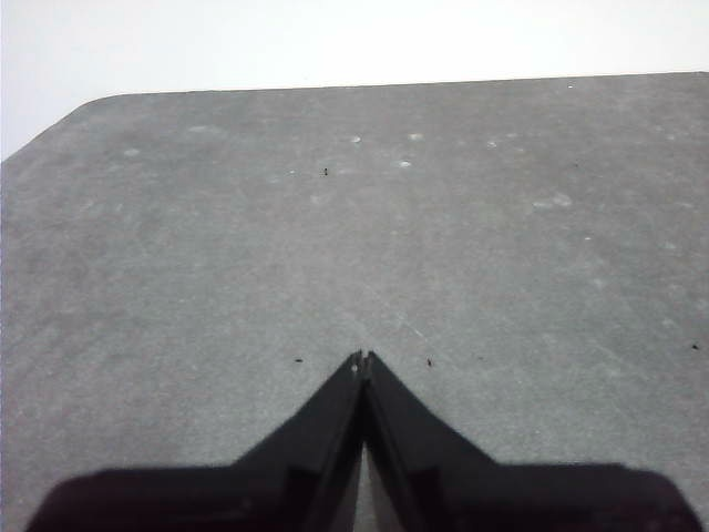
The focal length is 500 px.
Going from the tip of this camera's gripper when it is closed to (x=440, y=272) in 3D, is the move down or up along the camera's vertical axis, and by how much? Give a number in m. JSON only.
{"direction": "up", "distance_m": 0.023}

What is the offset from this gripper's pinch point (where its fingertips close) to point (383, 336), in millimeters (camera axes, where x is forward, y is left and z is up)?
(165, -12, -14)

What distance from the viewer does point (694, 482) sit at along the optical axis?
0.22m

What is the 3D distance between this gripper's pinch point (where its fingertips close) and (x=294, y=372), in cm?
15.2

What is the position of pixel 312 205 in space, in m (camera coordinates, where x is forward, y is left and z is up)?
(0.432, 0.043, 0.053)

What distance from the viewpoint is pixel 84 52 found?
0.69m

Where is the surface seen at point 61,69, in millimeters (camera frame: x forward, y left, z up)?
(698, 417, 274)

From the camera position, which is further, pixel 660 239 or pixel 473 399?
pixel 660 239

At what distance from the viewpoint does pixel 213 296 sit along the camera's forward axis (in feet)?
1.10

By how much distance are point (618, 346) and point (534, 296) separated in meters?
0.06

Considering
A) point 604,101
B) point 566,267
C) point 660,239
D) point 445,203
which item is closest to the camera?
point 566,267

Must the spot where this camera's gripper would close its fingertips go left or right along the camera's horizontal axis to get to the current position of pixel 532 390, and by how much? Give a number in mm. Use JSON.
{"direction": "right", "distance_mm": 87}

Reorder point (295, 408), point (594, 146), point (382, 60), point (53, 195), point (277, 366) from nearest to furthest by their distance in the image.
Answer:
point (295, 408) < point (277, 366) < point (53, 195) < point (594, 146) < point (382, 60)

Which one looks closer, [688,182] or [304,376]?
[304,376]

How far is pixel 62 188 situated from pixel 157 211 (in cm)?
11.7

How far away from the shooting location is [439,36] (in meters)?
0.68

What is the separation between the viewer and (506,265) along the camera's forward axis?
35.0 centimetres

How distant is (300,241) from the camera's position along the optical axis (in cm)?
38.7

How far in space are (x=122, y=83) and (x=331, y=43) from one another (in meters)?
0.30

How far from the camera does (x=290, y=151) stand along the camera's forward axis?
1.746ft

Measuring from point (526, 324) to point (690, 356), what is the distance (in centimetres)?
8.6

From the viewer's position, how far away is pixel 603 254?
1.167 feet

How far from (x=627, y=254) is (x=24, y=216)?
48.4 cm

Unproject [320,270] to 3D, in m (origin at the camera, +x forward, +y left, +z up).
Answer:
(0.354, 0.030, -0.003)

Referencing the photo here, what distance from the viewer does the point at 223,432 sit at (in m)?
0.25

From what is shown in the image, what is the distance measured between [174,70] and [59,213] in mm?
350

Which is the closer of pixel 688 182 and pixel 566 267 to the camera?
pixel 566 267
